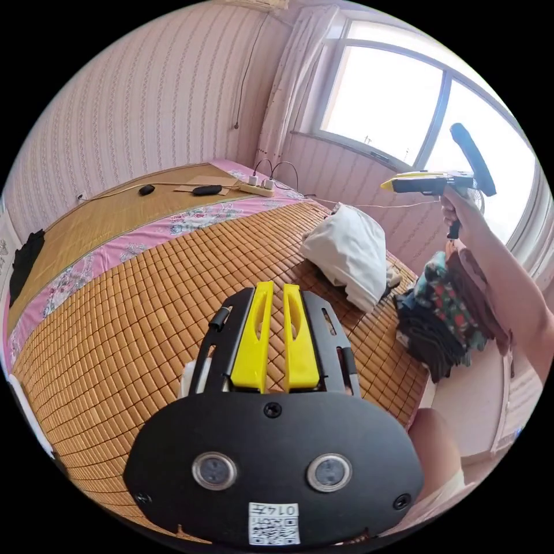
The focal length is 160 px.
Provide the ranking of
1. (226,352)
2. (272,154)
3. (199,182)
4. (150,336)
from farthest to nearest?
(272,154) > (199,182) > (150,336) > (226,352)

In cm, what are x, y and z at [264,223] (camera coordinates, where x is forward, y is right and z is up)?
(68.9, -7.3, 25.9)

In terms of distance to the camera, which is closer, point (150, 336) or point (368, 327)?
point (150, 336)

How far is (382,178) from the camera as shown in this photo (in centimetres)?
101.2

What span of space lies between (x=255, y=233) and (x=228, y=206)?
0.280 m

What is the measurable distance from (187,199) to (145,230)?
319 mm

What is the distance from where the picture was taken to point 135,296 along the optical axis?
346mm

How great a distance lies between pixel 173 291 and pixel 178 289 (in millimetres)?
15

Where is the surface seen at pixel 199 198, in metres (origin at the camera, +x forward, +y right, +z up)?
(0.763, -0.445, 0.461)

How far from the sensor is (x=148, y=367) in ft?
0.830

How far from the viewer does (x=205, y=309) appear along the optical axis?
0.380 m

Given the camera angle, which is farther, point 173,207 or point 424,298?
point 173,207

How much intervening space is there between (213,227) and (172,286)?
0.319m

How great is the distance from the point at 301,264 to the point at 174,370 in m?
0.478

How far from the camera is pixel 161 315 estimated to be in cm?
33.8

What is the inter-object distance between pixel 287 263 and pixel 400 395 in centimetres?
53.4

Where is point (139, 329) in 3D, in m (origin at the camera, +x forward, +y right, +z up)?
(0.297, -0.346, -0.117)

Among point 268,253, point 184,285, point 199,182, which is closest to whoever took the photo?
point 184,285

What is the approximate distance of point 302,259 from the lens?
1.867ft

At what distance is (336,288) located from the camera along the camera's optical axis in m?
0.509

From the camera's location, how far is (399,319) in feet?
1.426

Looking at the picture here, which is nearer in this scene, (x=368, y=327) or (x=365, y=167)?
(x=368, y=327)

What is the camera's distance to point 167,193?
77.4cm
